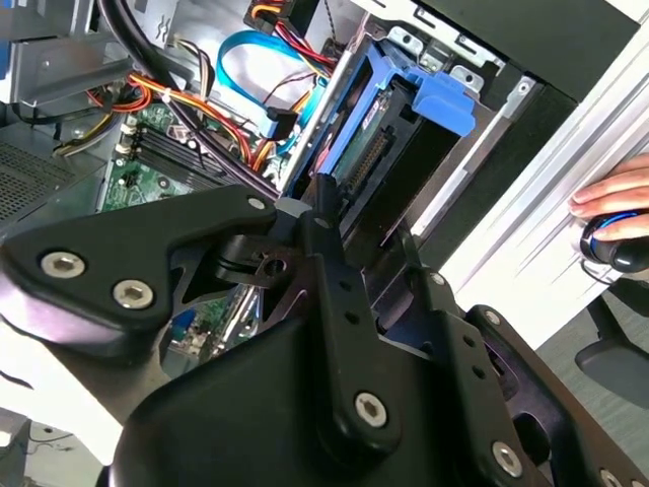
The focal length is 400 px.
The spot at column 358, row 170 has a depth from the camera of 5.5 inches.
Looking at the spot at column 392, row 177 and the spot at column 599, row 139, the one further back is the spot at column 599, row 139.
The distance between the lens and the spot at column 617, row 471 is 3.2 inches.
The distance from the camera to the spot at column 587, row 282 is 17.0 inches.
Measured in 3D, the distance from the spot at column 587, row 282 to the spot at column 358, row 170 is 16.0 inches.
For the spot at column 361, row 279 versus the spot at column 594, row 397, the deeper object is the spot at column 594, row 397.
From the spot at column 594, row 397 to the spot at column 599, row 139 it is 74.8 inches.
